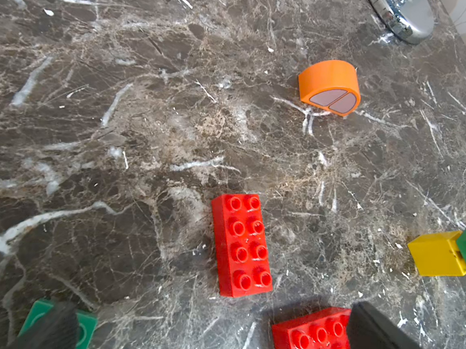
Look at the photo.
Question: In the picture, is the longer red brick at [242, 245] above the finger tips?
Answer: yep

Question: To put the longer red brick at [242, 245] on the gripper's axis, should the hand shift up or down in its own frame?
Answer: down

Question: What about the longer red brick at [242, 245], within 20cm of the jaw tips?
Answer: yep

